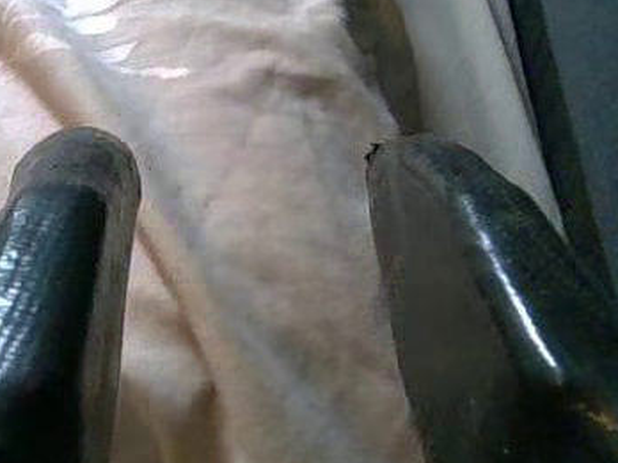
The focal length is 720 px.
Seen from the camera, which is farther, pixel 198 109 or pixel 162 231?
pixel 198 109

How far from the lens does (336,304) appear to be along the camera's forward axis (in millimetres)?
172

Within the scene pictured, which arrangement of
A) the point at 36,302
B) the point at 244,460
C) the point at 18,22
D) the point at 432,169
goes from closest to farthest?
the point at 36,302
the point at 432,169
the point at 244,460
the point at 18,22

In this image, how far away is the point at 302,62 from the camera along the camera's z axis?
0.219m

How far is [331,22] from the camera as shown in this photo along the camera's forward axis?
23.9 cm

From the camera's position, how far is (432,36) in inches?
16.96

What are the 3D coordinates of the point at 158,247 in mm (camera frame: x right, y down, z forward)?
(-35, 3, 163)

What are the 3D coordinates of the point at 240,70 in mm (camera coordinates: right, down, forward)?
(-21, -48, 212)

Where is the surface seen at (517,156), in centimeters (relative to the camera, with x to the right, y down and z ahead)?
(11.0, -4.1, 39.5)

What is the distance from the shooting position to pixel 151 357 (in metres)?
0.152

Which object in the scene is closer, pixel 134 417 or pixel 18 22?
pixel 134 417

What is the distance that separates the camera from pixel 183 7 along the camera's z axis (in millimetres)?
229

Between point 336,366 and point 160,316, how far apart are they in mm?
40

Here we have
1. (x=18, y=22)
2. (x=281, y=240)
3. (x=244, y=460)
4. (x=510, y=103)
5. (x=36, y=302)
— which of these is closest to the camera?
(x=36, y=302)

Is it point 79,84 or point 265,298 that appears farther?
point 79,84

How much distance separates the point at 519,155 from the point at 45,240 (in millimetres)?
360

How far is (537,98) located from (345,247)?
0.910ft

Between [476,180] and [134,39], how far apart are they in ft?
0.538

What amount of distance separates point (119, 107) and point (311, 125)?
0.054 meters

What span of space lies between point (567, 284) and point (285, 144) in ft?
0.448

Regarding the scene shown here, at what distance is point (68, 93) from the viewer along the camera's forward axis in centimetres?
19.2

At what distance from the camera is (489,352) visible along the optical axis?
6.7 cm

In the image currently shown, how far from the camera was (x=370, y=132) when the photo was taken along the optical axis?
0.217 meters
